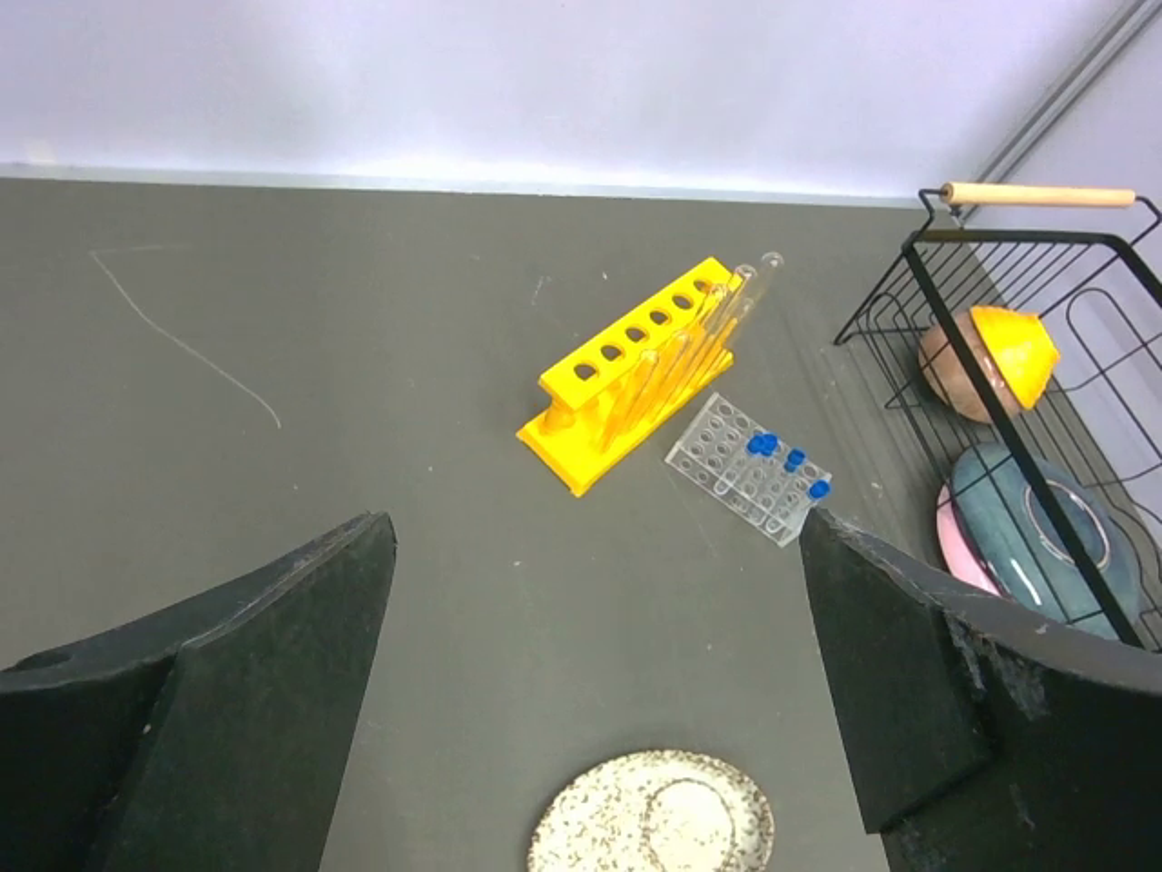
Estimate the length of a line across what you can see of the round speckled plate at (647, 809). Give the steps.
Physical size ≈ 16.1 cm
Edges: (547, 811), (770, 811)
Apparent size = 770 - 547 = 223 px
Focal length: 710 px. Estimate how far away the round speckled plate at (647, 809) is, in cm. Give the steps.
Depth = focal length × physical size / apparent size = 710 × 16.1 / 223 = 51.3 cm
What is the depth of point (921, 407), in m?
0.770
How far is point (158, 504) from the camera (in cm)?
51.8
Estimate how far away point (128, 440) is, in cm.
53.6
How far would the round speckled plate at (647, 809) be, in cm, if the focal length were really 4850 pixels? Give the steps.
Depth = focal length × physical size / apparent size = 4850 × 16.1 / 223 = 350.2 cm
